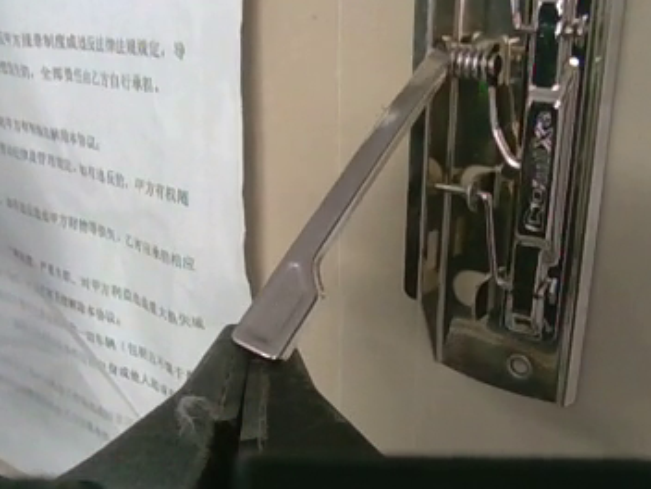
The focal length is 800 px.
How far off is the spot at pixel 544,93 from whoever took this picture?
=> 14.4 cm.
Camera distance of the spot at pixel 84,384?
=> 25.4 cm.
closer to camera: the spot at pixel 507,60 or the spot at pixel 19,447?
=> The spot at pixel 507,60.
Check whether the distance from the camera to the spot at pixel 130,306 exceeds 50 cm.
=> No.
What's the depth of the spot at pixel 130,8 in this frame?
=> 19.6 cm.
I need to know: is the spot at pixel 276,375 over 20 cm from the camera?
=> No.
